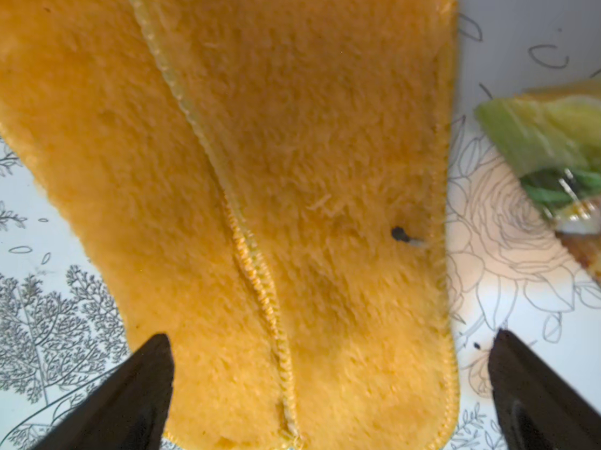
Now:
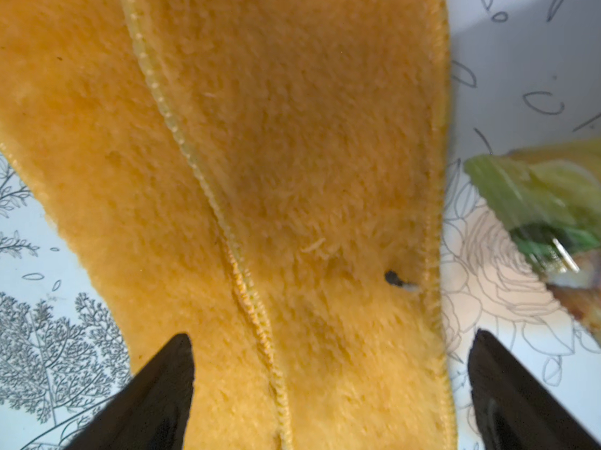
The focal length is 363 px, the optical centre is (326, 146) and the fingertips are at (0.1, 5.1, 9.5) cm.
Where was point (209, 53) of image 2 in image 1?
[209, 0]
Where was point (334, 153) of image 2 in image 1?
[340, 106]
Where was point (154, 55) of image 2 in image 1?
[151, 4]
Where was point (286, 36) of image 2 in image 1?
out of view
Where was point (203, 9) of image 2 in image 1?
out of view
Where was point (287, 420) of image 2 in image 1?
[290, 385]
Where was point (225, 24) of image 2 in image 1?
out of view
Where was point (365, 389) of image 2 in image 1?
[370, 351]
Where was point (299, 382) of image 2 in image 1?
[304, 343]
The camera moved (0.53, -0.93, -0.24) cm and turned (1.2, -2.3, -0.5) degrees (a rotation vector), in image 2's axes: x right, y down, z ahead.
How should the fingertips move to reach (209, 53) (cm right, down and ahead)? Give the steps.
In image 1: (209, 0)
Lens distortion: small, but non-square pixels can throw off triangulation
Estimated depth ≈ 9.7 cm
Right of the camera = (x − centre x) × depth ÷ focal length = (209 − 326) × 9.7 ÷ 363 = -3.1 cm
Down from the camera = (y − centre y) × depth ÷ focal length = (53 − 146) × 9.7 ÷ 363 = -2.5 cm
Offset = (right, down, depth) − fingertips = (-3.1, -2.5, 9.7) − (0.1, 5.1, 9.5) = (-3.2, -7.6, 0.2) cm
If I closed now, would that point be between the fingertips? no
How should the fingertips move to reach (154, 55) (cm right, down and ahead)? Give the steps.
In image 1: (151, 4)
Lens distortion: small
Corrected for the turn = (151, 4) rotated by (-1.2, 2.3, 0.5) degrees = (171, 14)
Shift in y = 14 − 55 = -41 px
Pixels from centre = 14 − 146 = -132 px
Depth = (focal length × move down − pixels from centre × move ahead) ÷ shift = (363 × (-0.93) − (-132) × (-0.24)) ÷ (-41) = (-337.59 − 31.68) ÷ (-41) = -369.27 ÷ (-41) = 9.0 cm
Right of the camera ≈ -4.3 cm
Down from the camera ≈ -2.1 cm
Offset = (right, down, depth) − fingertips = (-4.3, -2.1, 9.0) − (0.1, 5.1, 9.5) = (-4.4, -7.2, -0.5) cm
If I closed now, would that point be between the fingertips? no
